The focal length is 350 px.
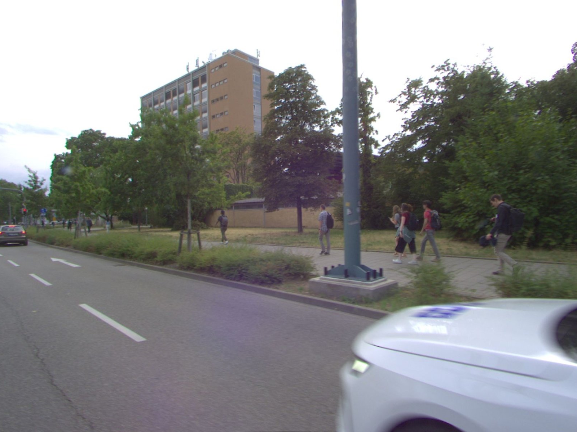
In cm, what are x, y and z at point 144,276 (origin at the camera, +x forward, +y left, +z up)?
(1011, 415, -167)

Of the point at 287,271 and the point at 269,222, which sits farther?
the point at 269,222

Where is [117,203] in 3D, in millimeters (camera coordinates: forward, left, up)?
(33150, 16048, 1096)

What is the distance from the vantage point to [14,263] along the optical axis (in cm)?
1353

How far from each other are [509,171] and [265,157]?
14431mm

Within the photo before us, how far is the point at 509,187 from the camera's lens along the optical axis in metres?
12.1

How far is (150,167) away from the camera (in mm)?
36034

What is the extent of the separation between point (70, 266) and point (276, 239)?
9.99 metres

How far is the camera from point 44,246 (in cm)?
2384

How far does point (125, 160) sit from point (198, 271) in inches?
1056

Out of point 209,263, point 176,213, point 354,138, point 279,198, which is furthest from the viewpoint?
point 176,213

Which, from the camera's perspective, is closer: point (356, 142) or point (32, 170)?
point (356, 142)

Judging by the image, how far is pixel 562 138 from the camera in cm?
1358

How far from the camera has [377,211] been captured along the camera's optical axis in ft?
88.9

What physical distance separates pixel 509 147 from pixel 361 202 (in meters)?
7.90

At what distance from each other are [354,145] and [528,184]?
9605 mm

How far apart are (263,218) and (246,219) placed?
293 cm

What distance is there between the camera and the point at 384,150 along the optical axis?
1047 inches

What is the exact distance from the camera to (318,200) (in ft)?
76.5

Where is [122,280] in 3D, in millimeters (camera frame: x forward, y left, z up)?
(9393, 4418, -1659)

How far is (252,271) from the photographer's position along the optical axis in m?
7.71

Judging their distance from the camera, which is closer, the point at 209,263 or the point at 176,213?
the point at 209,263

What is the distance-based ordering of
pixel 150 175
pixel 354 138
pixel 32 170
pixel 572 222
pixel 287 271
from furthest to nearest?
pixel 150 175 → pixel 32 170 → pixel 572 222 → pixel 287 271 → pixel 354 138
